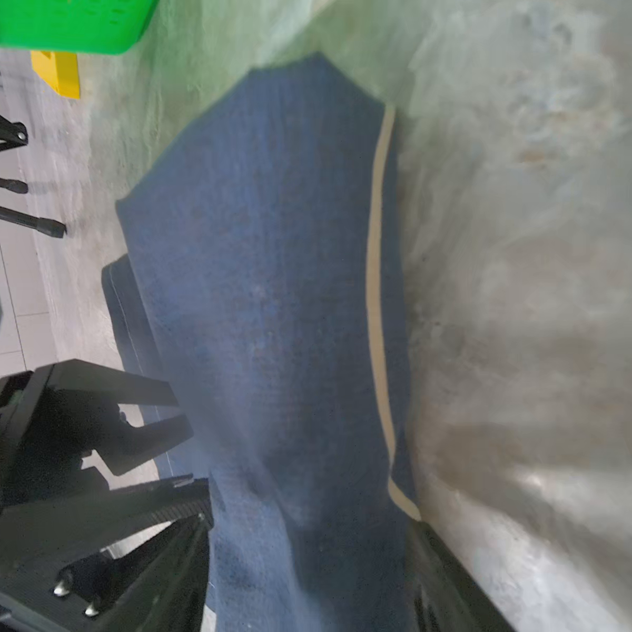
How far across, left or right, is the green basket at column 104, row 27 from the jaws?
left: 106 millimetres
Is the separation between the small yellow block and the tool tip below 800 millimetres? Write 1 for yes and 0 for no.
1
If the gripper moves 200 millimetres in the direction it points, is it still short of the green basket, or not? Write 1 for yes and 0 for no.
0
